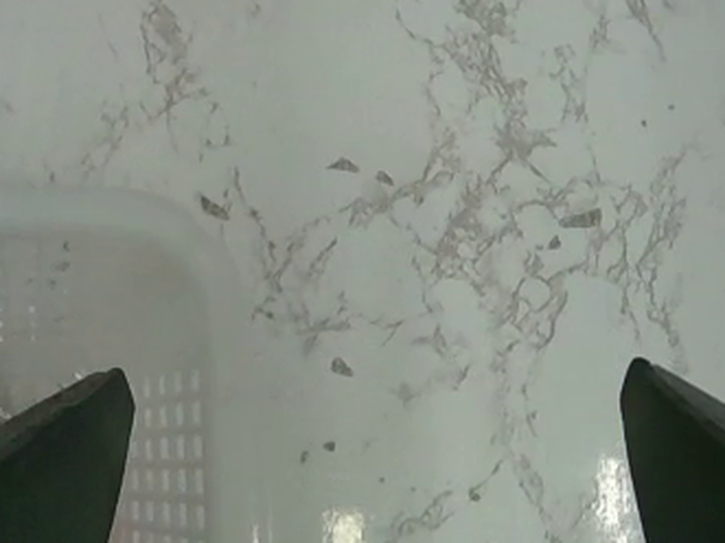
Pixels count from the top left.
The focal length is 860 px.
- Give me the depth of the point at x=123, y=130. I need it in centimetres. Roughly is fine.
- 36 cm
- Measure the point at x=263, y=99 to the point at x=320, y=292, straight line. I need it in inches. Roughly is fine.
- 4 in
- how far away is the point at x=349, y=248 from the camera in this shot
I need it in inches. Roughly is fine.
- 15 in
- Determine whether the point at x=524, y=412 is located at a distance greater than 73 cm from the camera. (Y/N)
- N
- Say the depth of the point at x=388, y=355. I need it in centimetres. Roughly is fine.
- 38 cm
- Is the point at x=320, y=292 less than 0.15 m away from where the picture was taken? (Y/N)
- N
